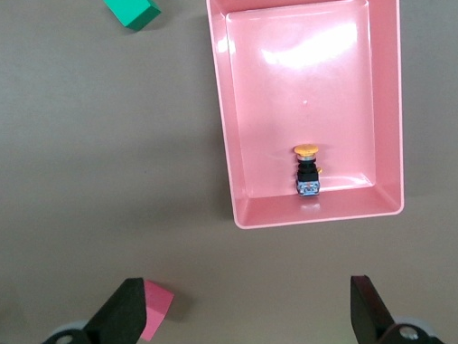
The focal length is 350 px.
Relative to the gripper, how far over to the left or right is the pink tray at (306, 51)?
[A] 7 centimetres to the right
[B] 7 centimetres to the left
[A] 7 centimetres to the right
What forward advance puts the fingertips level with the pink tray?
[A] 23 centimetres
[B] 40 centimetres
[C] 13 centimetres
[B] 40 centimetres
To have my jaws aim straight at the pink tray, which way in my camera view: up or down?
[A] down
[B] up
[B] up
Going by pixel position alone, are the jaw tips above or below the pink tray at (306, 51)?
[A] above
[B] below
[B] below
